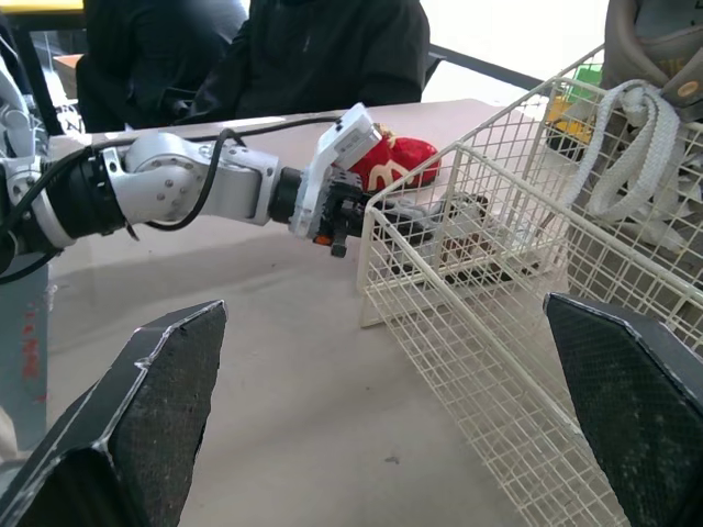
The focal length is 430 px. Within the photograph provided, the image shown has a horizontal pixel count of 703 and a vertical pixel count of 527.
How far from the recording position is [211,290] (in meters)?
0.352

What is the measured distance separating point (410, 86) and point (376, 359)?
688 millimetres

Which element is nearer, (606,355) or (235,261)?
(606,355)

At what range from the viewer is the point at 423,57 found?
84.2 centimetres

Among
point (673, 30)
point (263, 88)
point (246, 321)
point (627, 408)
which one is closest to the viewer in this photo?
point (627, 408)

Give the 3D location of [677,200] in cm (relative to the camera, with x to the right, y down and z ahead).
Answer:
(17.9, -3.6, 23.3)

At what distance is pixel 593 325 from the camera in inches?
3.23

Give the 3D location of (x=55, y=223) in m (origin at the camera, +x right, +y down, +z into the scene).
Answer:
(-0.207, -0.030, 0.297)

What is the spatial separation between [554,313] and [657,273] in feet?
0.480

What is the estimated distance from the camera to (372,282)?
0.350 metres

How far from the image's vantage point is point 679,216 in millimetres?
233

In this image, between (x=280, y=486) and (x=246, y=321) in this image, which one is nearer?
(x=280, y=486)

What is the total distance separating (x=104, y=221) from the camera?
1.022 ft

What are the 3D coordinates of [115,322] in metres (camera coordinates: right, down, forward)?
(-0.173, 0.041, 0.314)

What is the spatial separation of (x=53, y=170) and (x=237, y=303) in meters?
0.156

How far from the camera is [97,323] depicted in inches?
12.26

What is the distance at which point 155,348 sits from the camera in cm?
7.0

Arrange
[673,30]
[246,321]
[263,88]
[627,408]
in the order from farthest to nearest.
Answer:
[263,88] → [246,321] → [673,30] → [627,408]

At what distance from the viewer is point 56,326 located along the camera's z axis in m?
0.305

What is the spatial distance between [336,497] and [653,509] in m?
0.202

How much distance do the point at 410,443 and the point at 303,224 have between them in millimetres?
180

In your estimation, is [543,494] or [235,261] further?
[235,261]

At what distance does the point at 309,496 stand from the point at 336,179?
225mm
